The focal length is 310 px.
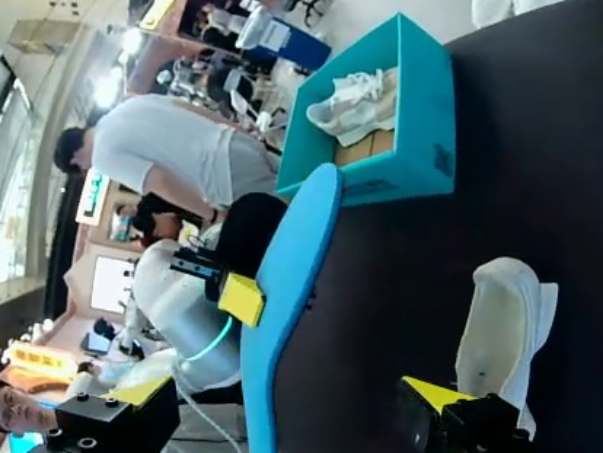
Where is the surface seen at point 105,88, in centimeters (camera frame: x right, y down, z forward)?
(-402.0, -310.8, 505.3)

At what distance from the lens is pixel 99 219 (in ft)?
18.69

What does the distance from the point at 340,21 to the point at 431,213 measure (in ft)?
11.03

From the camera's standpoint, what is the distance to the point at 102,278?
213.42 inches

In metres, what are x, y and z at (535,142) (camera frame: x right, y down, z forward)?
(0.320, -0.130, 0.321)

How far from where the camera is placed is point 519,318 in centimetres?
23.8

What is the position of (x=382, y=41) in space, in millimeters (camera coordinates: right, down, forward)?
(154, -357, 495)

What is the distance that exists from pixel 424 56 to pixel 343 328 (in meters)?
0.53

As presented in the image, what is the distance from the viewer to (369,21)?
2360mm

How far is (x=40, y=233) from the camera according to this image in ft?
16.16

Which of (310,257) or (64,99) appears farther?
(64,99)

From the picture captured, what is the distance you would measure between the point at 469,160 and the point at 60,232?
7508mm

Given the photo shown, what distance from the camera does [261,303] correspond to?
0.18 m

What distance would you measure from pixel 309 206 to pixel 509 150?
35.3 centimetres

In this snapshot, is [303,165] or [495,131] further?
[303,165]

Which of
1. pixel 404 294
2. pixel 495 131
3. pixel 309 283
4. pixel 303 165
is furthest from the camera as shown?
pixel 303 165

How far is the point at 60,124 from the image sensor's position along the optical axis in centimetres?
454.9

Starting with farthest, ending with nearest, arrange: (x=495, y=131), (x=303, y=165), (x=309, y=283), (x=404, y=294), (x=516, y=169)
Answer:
(x=303, y=165)
(x=404, y=294)
(x=495, y=131)
(x=516, y=169)
(x=309, y=283)

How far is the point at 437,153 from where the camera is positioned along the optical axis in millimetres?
415

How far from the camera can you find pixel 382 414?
431 mm

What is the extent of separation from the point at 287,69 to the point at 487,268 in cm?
419.4

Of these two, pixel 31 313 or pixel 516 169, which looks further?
pixel 31 313

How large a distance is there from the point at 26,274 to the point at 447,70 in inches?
298.22
